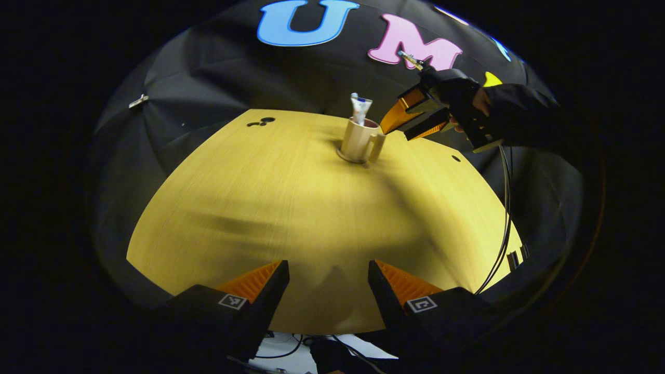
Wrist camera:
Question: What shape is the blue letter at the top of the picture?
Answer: It is shaped like a U, with two upright sides joined by a curve at the bottom.

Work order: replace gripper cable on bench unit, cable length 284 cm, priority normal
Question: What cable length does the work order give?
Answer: The work order gives a cable length of 284 cm.

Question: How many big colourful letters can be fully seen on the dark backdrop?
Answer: Two letters

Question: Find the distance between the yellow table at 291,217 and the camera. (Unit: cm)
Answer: around 26.4 centimeters

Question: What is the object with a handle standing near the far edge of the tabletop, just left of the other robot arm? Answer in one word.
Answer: Mug

